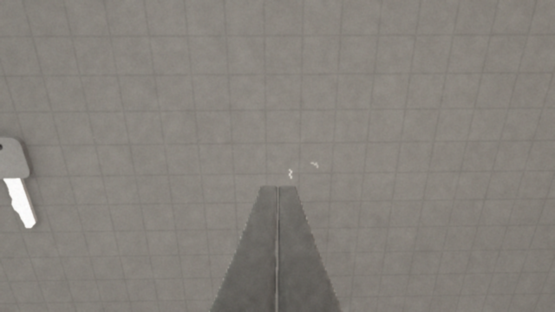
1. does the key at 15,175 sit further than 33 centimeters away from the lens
No.
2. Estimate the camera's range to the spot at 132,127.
Estimated at 16.9 centimeters.
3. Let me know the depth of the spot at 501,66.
It's 16.1 centimeters away.
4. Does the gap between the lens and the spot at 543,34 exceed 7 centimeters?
Yes.
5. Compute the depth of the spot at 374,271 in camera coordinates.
Around 20.6 centimeters.
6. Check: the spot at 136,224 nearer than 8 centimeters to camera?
No.
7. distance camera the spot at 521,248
Depth: 20.2 centimeters.
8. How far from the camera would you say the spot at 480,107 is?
Around 16.9 centimeters.
